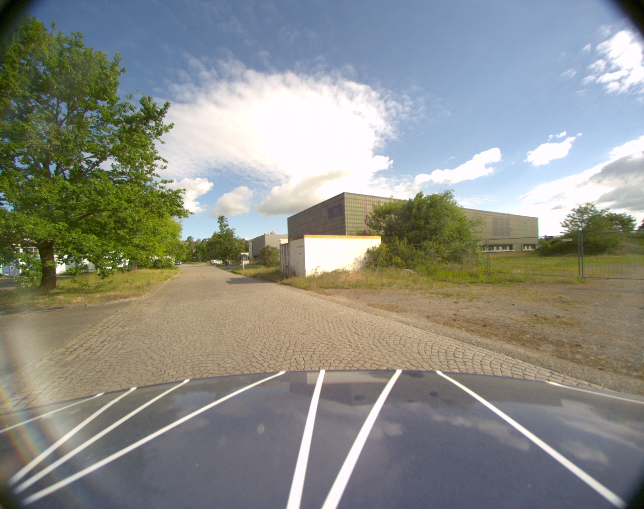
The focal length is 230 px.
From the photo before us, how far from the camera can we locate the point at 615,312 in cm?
555

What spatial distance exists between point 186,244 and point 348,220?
23.9 meters

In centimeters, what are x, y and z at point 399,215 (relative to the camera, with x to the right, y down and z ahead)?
(684, -368, 2021)

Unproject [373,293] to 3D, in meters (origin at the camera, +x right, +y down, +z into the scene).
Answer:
(2.07, 1.48, 9.28)

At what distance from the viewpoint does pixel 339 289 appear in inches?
405

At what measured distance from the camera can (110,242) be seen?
1111 cm

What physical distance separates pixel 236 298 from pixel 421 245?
14.6m

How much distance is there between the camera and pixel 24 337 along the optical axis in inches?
212

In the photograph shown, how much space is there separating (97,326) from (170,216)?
6496 mm

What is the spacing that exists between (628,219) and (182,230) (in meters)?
84.4

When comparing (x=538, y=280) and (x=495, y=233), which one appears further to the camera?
(x=495, y=233)

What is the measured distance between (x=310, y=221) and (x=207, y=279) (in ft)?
84.4

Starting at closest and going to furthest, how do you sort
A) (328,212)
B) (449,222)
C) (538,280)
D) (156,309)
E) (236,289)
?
(156,309), (538,280), (236,289), (449,222), (328,212)

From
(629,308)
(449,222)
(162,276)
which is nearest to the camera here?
(629,308)

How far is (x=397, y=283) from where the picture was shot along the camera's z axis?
11076mm

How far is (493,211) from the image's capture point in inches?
2050

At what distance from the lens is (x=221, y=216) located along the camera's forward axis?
2460 inches

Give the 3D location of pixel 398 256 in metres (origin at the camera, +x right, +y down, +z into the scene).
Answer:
(5.55, -0.02, 16.58)

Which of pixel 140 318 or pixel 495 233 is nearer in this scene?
pixel 140 318

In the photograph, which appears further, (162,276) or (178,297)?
(162,276)

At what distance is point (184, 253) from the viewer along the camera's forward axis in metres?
33.9

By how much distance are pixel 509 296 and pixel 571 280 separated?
4245 mm

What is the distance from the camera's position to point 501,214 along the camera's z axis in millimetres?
54053
